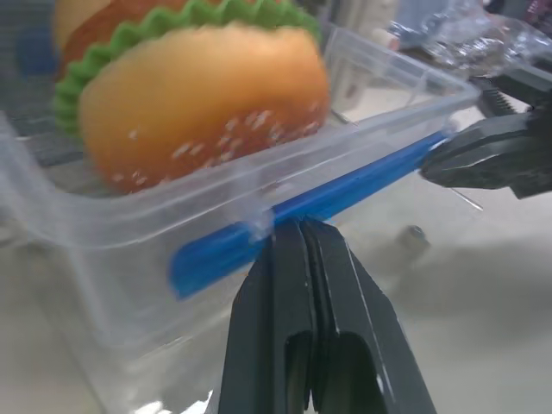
Tell me how much more distant the surface at 190,195 is than the surface at 279,312. Report lengths in cm.
Answer: 2.2 centimeters
What's the depth to the surface at 320,304? Report lengths in cm.
Answer: 6.3 centimeters
Looking at this photo, what's the depth of the surface at 392,174? Report lengths in cm.
Answer: 15.6 centimeters
I'd like the distance from the camera to the surface at 425,30. Report lengths in cm.
Answer: 43.1 centimeters
